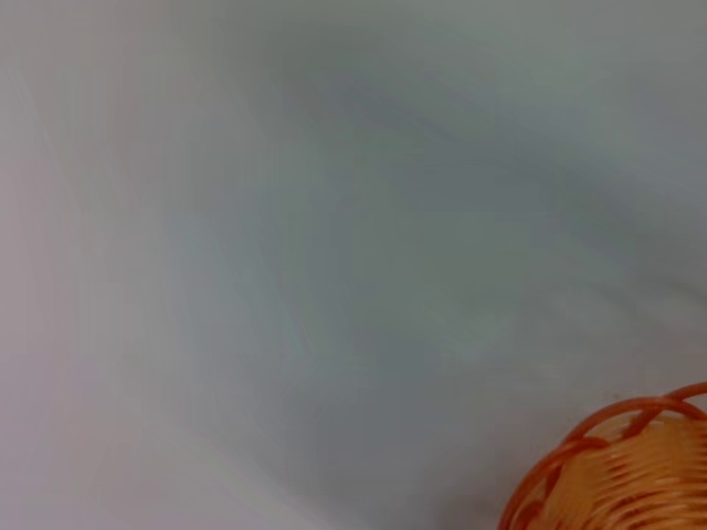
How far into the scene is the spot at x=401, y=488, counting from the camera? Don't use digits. Twenty-one centimetres
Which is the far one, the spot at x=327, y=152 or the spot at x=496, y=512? The spot at x=327, y=152
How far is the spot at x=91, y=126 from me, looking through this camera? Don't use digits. Twenty-six centimetres
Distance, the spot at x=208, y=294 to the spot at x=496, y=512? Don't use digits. Twelve centimetres
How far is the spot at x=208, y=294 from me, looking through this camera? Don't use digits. Twenty-three centimetres
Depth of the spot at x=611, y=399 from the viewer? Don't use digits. Twenty-two centimetres
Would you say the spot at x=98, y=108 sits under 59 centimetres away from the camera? Yes
